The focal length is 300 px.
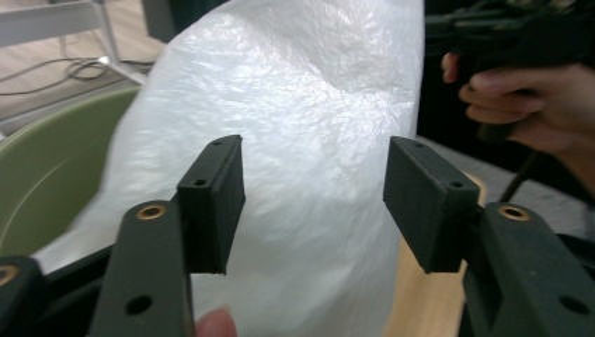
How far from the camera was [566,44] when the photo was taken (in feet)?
0.595

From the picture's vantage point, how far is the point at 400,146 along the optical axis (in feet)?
0.338

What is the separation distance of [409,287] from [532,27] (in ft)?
0.923

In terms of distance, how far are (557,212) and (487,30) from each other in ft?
5.569

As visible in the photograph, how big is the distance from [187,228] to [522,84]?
235 mm

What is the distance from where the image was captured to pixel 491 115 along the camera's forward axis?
0.811 feet

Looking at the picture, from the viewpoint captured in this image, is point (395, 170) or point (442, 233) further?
point (395, 170)

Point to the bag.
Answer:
[309, 84]

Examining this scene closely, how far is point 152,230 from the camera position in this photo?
0.062 meters

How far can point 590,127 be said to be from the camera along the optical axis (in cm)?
22.0

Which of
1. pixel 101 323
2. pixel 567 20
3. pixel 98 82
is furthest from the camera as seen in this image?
pixel 98 82

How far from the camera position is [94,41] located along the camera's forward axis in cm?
207.5

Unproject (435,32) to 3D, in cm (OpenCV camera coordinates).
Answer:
(9.4, -9.0, 20.2)

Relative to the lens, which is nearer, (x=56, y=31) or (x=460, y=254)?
(x=460, y=254)

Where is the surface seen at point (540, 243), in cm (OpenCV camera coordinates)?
(5.2, 1.6, 6.3)

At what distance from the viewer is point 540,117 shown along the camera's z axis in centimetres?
23.3

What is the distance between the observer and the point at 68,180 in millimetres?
209

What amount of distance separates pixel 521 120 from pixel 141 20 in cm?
287.0
